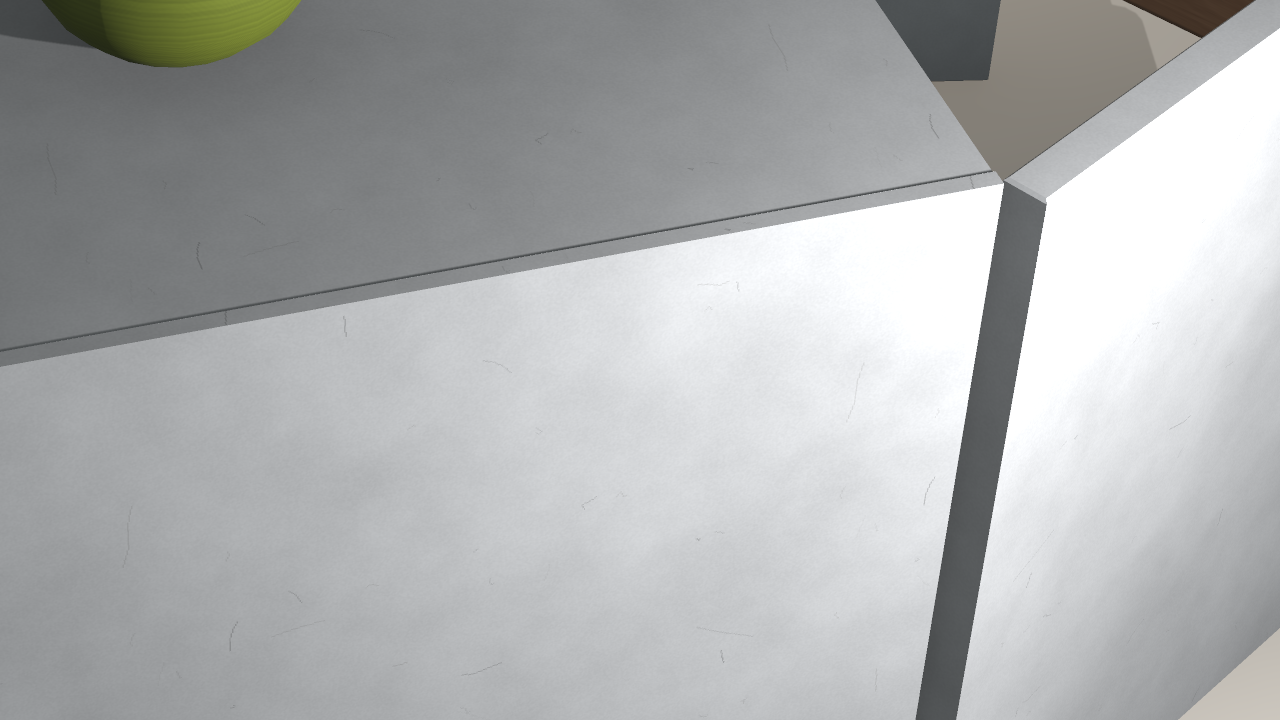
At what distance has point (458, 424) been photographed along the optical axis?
0.933m

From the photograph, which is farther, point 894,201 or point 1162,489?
point 1162,489

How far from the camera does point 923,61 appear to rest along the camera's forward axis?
1472mm

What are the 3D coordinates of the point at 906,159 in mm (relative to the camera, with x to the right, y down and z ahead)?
(69, -52, 951)

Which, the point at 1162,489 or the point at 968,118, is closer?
the point at 1162,489

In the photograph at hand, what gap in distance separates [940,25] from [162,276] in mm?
621

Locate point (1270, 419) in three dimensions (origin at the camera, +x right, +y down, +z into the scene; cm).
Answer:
(19.6, 1.8, 114.9)

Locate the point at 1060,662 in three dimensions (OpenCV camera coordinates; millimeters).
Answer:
(126, 91, 1110)

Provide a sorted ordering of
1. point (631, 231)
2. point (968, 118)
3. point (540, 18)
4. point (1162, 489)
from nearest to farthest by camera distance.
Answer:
point (631, 231) → point (540, 18) → point (1162, 489) → point (968, 118)

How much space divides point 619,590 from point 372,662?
70 mm

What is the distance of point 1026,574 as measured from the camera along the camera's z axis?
1.055 meters

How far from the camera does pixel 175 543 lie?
3.035 ft

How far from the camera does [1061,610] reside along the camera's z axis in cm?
109.0

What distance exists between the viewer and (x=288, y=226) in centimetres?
91.5

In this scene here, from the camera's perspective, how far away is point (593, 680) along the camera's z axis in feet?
3.329

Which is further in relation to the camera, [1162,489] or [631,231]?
[1162,489]

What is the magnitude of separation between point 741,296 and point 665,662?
0.427ft

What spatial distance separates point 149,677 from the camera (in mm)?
953

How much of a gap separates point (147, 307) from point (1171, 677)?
17.23 inches

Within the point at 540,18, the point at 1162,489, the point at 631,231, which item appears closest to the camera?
the point at 631,231

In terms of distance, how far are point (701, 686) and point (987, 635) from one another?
0.086 metres

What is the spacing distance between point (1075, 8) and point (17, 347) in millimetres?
745

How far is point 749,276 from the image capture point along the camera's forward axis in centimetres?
93.5
